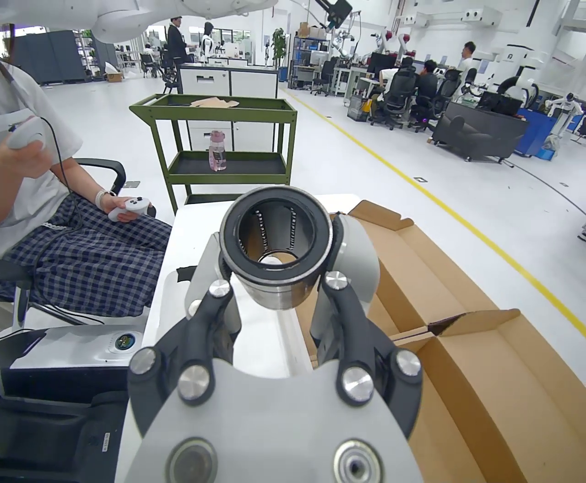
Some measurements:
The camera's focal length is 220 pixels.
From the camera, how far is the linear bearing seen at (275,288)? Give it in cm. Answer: 9.8 cm
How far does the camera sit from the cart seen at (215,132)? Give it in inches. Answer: 47.4 in
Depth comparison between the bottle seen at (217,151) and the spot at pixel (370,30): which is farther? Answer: The spot at pixel (370,30)
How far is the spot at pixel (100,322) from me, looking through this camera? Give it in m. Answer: 0.626 m
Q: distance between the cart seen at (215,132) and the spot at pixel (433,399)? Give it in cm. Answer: 135.0 cm
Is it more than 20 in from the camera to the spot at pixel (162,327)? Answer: No
